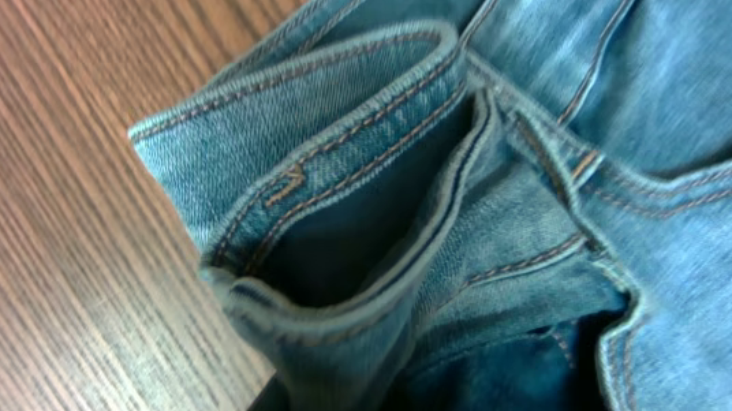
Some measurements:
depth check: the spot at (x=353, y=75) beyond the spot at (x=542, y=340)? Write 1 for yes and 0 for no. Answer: 0
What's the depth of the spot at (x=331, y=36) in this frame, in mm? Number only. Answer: 133
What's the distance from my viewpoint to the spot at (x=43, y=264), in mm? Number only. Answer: 132
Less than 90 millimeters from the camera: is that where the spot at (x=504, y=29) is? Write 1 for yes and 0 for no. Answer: 0
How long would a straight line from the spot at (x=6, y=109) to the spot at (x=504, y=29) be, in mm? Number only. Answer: 154
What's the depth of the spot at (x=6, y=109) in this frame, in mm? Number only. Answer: 130
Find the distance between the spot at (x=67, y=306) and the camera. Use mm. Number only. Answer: 133
